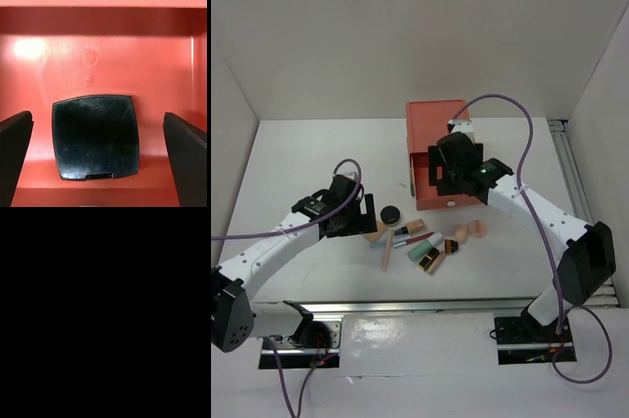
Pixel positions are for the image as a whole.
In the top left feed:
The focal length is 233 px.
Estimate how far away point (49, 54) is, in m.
0.193
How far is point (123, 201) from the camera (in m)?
0.180
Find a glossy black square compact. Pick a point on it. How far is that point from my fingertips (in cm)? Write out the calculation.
Where the fingertips would meet: pixel (96, 117), depth ≈ 14.9 cm
Glossy black square compact: pixel (96, 136), depth ≈ 17.9 cm
Ahead = object depth - fingertip depth = 17.9 - 14.9 = 3.0 cm
Right of the fingertips ≈ -0.2 cm
Down from the fingertips ≈ 1.9 cm
Distance = √(ahead² + right² + down²) = √(3.0² + (-0.2)² + 1.9²) = 3.6 cm
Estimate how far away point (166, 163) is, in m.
0.195
